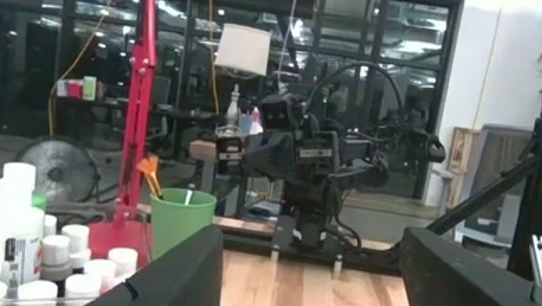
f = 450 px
depth from camera for the point at 111,116
Roughly 4.20 m.
Let me know whether the point at 72,9 is farther from the camera than 10 m.
No.
How far off is the point at 171,75 from whoever took this picture?
Roughly 4.34 m.
Work out how far the point at 11,237 is from the camera's viewpoint.
Roughly 0.37 m.
